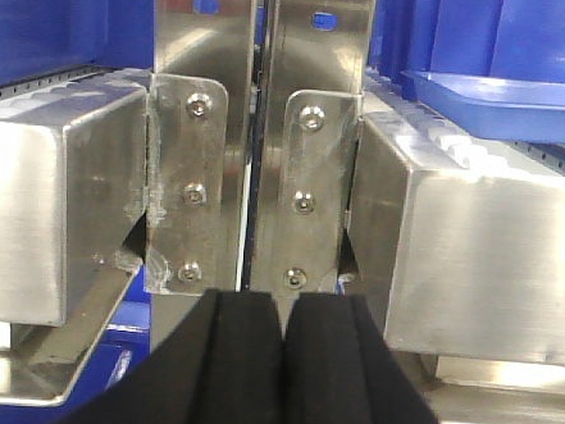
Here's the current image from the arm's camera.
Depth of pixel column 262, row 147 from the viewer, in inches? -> That's 12.9 in.
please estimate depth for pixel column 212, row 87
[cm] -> Pixel column 212, row 87 sits about 31.2 cm away.
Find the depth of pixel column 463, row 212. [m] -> About 0.212 m.
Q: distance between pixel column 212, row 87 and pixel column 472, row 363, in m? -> Close to 0.173 m.
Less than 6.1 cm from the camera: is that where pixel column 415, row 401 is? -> nope
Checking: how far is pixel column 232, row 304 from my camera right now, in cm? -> About 10.6 cm from the camera.
